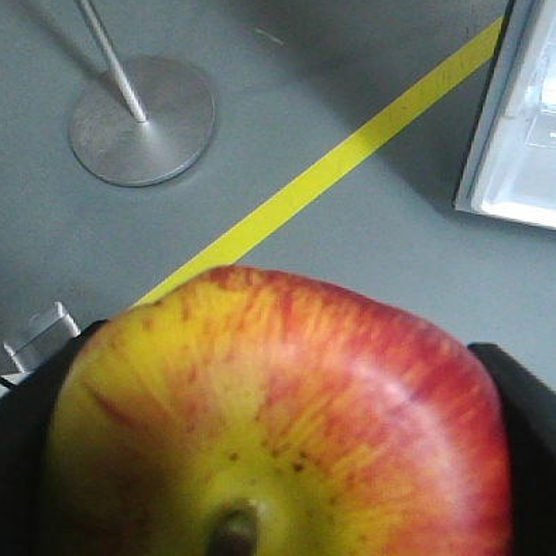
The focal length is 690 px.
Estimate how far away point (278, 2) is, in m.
1.465
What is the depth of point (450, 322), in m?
1.141
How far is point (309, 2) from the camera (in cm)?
145.7
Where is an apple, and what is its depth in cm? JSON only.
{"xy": [270, 424], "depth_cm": 8.7}
